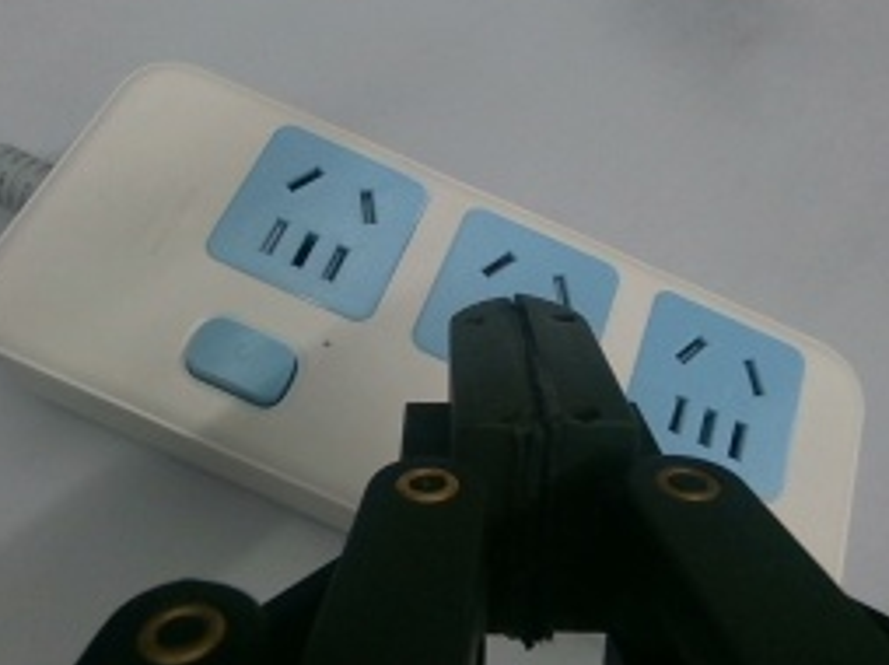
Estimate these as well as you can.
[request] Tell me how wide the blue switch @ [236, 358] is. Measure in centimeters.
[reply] 1.2 centimeters
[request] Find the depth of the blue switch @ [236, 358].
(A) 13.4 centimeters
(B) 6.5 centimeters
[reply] (A) 13.4 centimeters
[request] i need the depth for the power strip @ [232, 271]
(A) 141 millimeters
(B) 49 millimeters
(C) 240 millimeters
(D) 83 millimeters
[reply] (A) 141 millimeters
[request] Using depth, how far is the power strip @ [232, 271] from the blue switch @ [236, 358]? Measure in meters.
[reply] 0.017 meters
